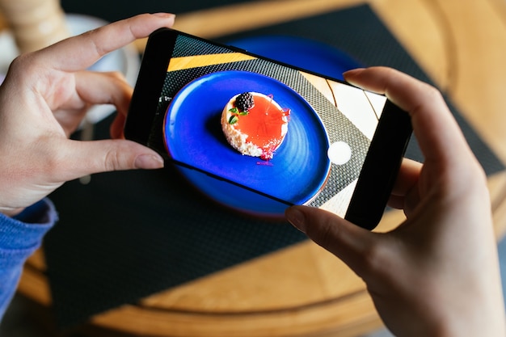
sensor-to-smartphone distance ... 14 inches
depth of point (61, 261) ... 15 inches
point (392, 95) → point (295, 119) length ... 2 inches
